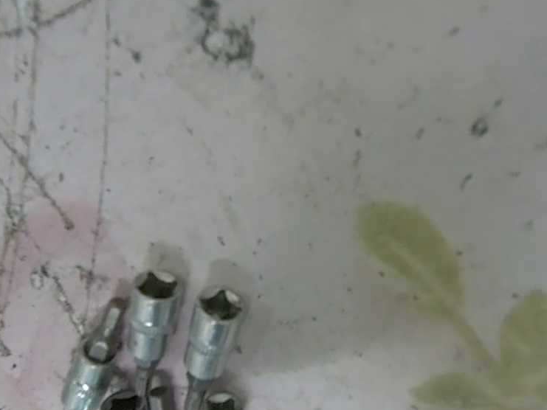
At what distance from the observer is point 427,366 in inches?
3.90

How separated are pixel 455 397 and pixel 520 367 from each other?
15 mm

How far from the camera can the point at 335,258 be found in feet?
0.33

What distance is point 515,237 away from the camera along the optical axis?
0.09 meters

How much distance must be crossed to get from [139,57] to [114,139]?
0.058ft

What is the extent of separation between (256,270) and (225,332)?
14 mm

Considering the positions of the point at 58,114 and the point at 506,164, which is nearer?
the point at 506,164

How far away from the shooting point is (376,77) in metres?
0.09

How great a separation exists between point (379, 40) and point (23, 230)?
96mm

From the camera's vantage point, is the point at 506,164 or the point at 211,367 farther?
the point at 211,367

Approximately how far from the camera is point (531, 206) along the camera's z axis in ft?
0.27

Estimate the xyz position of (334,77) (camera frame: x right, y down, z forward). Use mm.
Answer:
(11, -20, 89)

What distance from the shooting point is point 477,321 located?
0.304 feet

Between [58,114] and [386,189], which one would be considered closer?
[386,189]

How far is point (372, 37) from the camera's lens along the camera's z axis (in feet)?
0.28

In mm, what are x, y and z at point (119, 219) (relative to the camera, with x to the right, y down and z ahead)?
(-35, 4, 115)

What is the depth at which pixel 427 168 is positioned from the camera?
0.288 ft

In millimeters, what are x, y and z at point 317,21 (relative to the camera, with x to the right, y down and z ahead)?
(8, -28, 87)

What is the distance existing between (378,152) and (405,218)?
0.01 metres

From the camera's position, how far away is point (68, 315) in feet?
0.43

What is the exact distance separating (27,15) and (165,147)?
3.7cm
